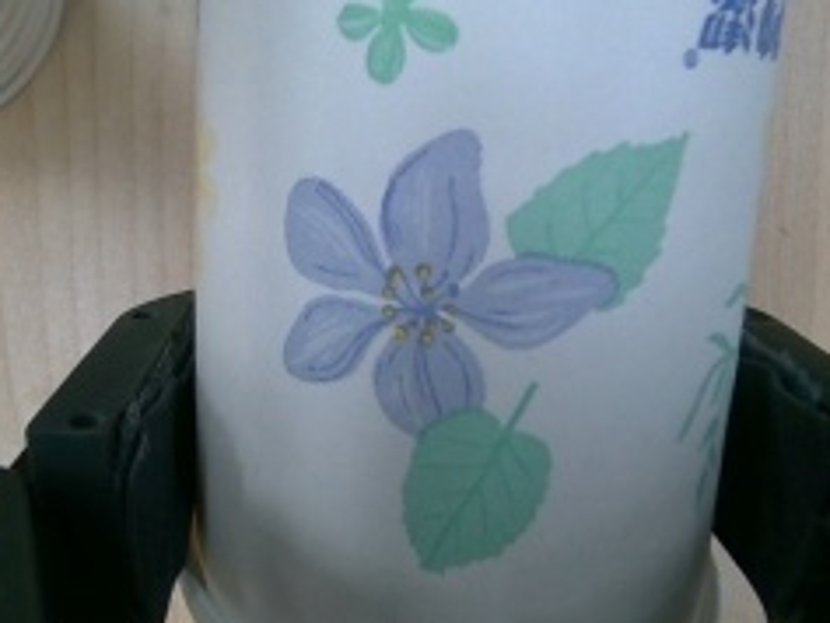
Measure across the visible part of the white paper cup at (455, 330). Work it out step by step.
Real size ≈ 4.3 cm
Edges: (200, 324), (736, 337)
Apparent size = √((736 − 200)² + (337 − 324)²) = 536 px
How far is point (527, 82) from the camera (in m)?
0.05
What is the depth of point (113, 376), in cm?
6.8
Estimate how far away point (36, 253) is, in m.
0.17
